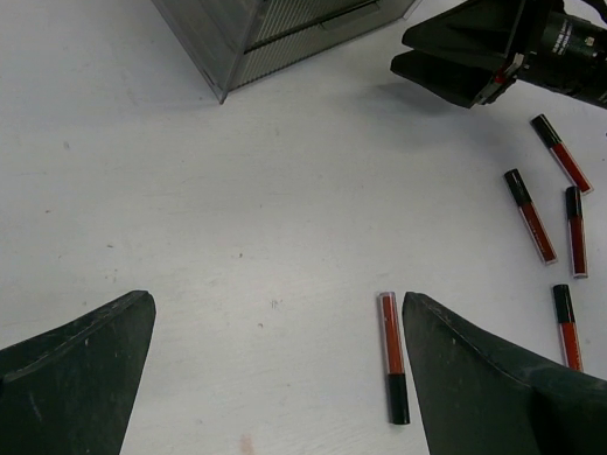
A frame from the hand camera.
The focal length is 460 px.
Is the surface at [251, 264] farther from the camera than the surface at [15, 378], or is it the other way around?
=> The surface at [251, 264].
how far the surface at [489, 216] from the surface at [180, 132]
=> About 307 millimetres.
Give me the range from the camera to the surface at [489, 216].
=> About 463 millimetres.
